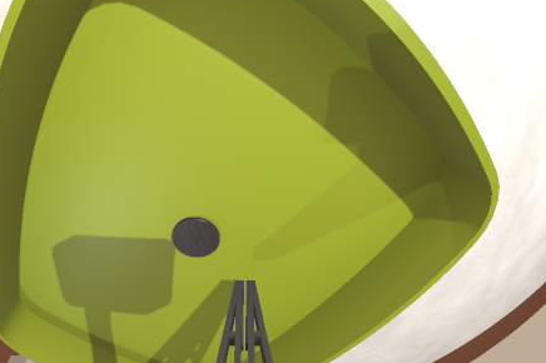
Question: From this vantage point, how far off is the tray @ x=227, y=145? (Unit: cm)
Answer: That's 10.2 cm.

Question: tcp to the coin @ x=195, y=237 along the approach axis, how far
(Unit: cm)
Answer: Still 1.2 cm.

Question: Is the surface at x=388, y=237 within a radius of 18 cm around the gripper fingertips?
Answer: Yes

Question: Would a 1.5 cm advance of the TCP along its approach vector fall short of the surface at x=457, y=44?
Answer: Yes

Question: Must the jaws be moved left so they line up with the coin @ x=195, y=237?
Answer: Yes

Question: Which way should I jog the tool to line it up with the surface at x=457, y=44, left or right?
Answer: Right!

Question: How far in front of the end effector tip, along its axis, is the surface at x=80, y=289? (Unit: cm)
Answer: 0.7 cm or so.

